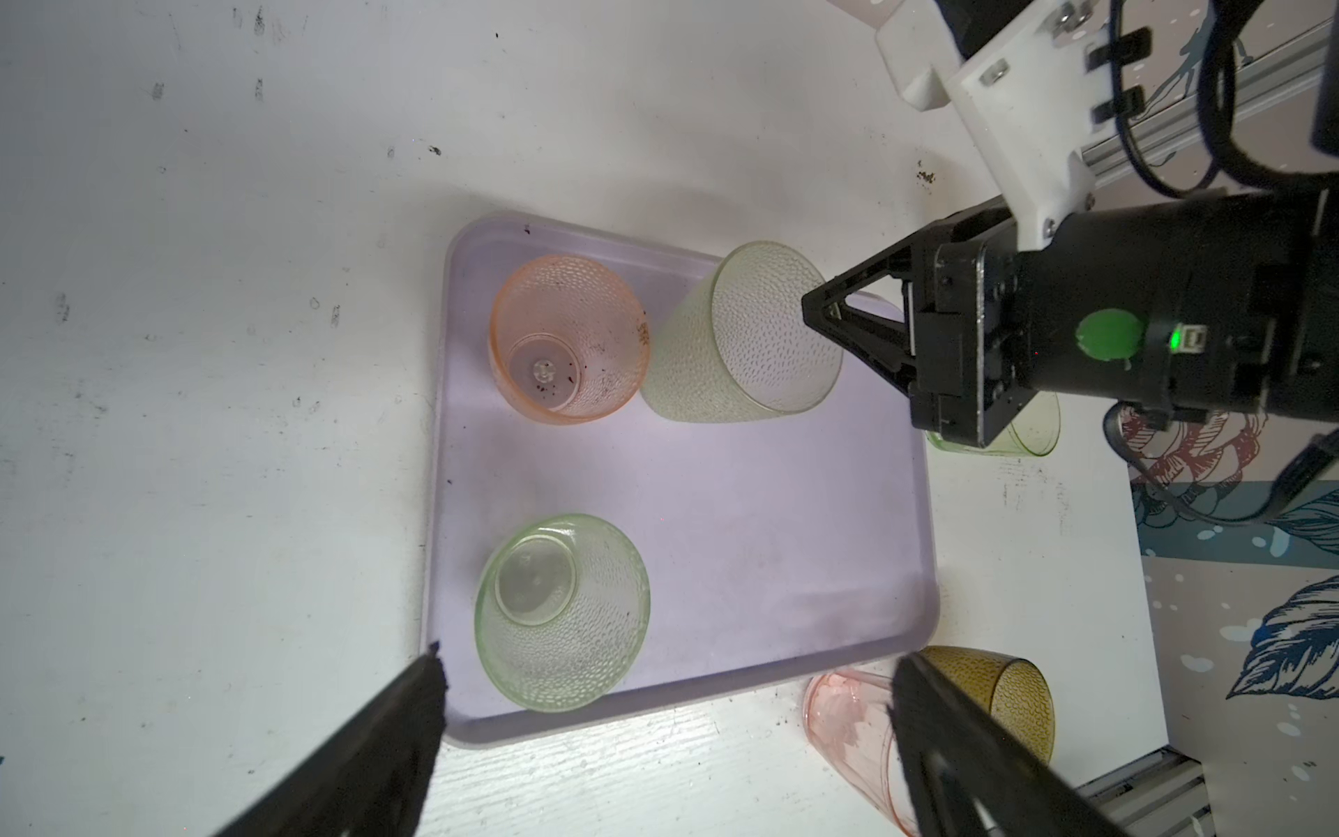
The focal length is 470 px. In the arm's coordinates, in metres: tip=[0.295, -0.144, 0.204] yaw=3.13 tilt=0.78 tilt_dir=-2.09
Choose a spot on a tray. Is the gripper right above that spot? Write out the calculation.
Tray: at (774, 518)
Spot straight below the gripper: (512, 572)
Offset right in the image ≈ 0.181 m
Offset up in the image ≈ 0.025 m
Image right, in the arm's axes = (cos(yaw), sin(yaw)) = (cos(3.13), sin(3.13)) = (-1.000, 0.012)
Image up, in the arm's axes = (-sin(yaw), cos(yaw)) = (-0.012, -1.000)
Move = offset right × image right + offset up × image up = 0.181 × (-1.000, 0.012) + 0.025 × (-0.012, -1.000) = (-0.181, -0.023) m
Target = tip + move = (0.295, -0.144) + (-0.181, -0.023) = (0.114, -0.167) m
Distance to move = √((-0.181)² + (-0.023)²) = 0.182 m
Lined up (within 0.02 m)? 0.182 ≥ 0.02, so no
